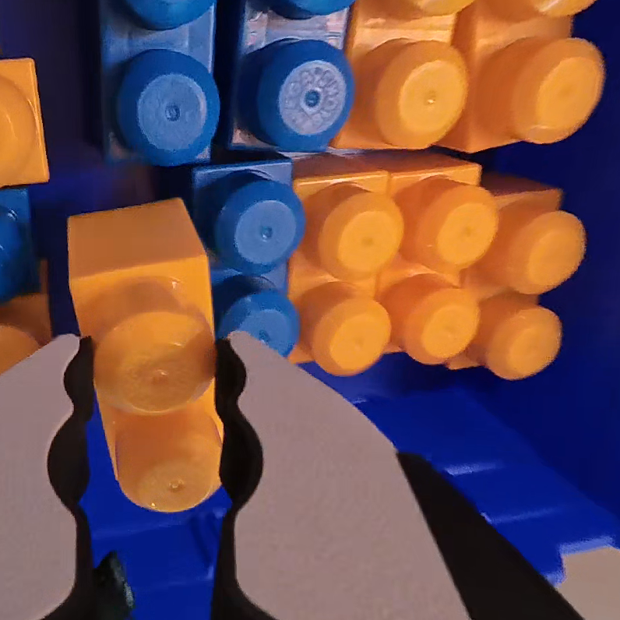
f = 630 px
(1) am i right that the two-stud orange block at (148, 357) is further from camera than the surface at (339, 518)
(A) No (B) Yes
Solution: B
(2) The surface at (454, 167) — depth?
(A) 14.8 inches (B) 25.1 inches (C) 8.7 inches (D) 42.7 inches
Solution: C
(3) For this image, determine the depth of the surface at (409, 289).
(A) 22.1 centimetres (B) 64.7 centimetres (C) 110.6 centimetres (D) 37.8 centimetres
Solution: A
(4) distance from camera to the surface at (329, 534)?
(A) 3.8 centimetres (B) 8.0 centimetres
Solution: B
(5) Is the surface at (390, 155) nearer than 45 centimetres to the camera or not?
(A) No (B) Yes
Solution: B
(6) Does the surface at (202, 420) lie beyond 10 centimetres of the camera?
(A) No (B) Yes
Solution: B
